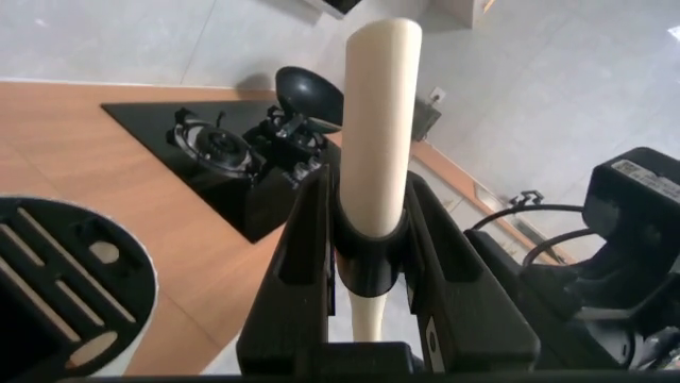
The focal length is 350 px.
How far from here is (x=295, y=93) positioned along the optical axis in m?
1.113

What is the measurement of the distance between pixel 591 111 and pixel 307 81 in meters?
1.429

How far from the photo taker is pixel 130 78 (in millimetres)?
800

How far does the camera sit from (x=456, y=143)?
76.69 inches

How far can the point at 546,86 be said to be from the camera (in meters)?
1.715

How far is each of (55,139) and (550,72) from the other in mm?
1958

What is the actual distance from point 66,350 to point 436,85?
2001 millimetres

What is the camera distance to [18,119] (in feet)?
1.749

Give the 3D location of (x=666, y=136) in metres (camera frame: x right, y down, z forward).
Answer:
(1.502, -0.280, 1.569)

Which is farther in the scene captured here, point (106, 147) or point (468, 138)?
point (468, 138)

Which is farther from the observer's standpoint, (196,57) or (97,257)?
(196,57)

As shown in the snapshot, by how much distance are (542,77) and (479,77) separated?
0.968 feet

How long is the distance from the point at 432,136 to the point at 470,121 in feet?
0.701

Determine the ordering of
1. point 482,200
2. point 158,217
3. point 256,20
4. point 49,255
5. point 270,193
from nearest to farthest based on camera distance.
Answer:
point 49,255, point 158,217, point 270,193, point 256,20, point 482,200

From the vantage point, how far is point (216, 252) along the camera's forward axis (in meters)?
0.570

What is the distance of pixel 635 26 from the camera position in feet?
4.965

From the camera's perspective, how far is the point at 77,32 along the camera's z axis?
63.6cm

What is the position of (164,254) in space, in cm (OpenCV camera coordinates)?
(-25.6, 8.4, 50.3)

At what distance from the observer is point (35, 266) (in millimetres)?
196

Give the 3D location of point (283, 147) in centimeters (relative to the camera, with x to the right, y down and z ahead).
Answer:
(-15.9, -14.1, 97.7)

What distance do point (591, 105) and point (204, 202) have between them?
1845mm

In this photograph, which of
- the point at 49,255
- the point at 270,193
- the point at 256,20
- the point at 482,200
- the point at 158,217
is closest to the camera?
the point at 49,255
